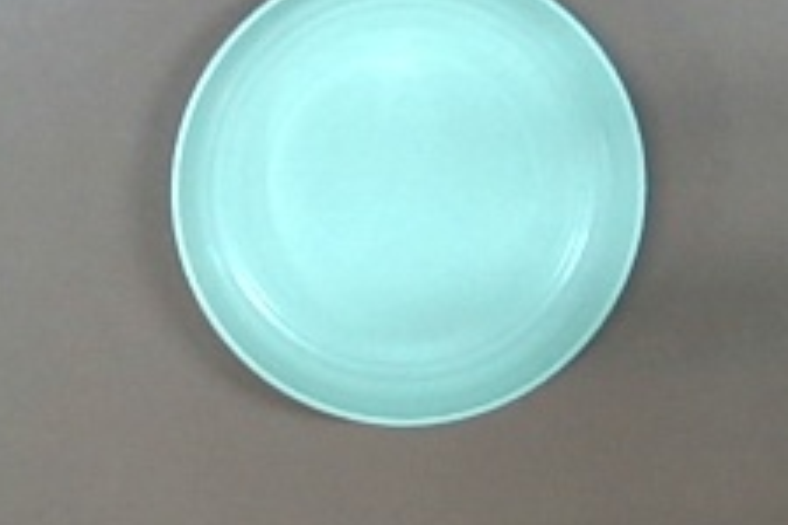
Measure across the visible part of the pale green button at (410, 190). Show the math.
Actual size: about 18.3 cm
Endpoints: (173, 190), (642, 190)
Size in the image = 642 - 173 = 469 px
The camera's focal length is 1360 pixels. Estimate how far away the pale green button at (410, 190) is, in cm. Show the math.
Depth = focal length * actual size / size in the image = 1360 * 18.3 / 469 = 53.1 cm
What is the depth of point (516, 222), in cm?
54.2
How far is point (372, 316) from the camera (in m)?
0.548
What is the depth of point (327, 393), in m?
0.544
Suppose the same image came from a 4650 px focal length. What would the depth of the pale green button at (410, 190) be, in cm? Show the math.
Depth = focal length * actual size / size in the image = 4650 * 18.3 / 469 = 181.4 cm
